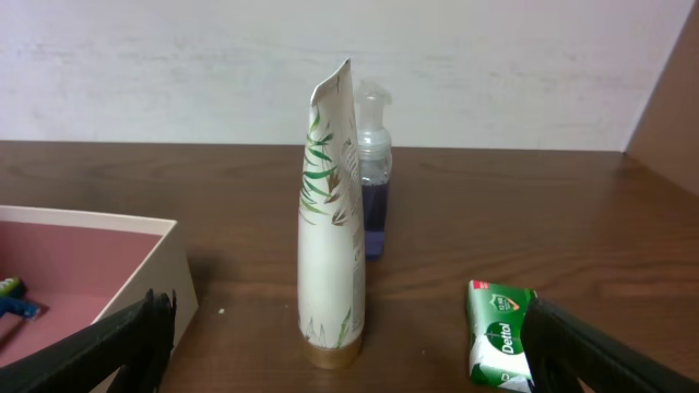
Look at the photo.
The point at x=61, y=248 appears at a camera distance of 283 mm.
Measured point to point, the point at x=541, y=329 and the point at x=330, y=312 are 163 mm apart.
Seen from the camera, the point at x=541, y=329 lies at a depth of 86 mm.
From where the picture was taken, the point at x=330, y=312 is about 232 mm away.
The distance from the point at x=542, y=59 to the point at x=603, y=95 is 135 mm.
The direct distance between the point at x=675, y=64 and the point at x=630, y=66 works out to 60 mm.
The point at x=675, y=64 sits 551 mm from the camera.
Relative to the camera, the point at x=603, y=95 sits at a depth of 587 mm.
